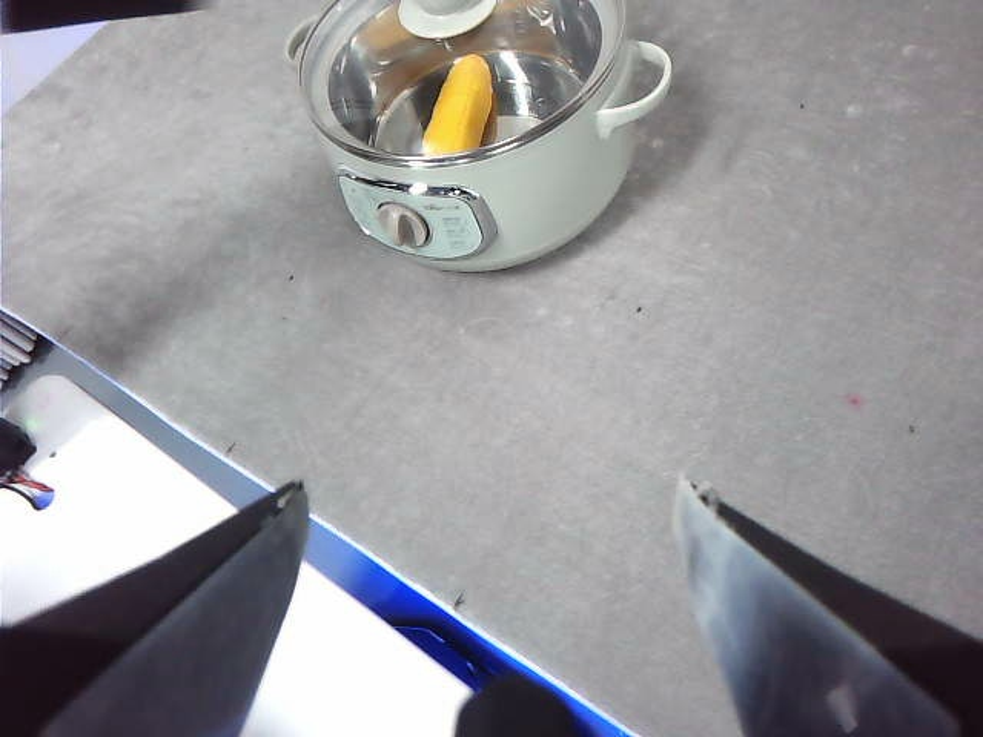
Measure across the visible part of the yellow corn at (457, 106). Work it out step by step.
Actual size ≈ 4.4 cm
Opposite edges: (436, 99), (490, 117)
Size in pixels = √((490 − 436)² + (117 − 99)²) = 57 px
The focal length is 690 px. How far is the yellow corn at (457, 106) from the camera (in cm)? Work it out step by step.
Distance from the camera = focal length × actual size / size in pixels = 690 × 4.4 / 57 = 53.3 cm
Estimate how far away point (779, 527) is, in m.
0.43
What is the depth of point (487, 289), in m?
0.56
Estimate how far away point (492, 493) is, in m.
0.47
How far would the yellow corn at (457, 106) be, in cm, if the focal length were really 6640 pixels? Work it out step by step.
Distance from the camera = focal length × actual size / size in pixels = 6640 × 4.4 / 57 = 512.6 cm
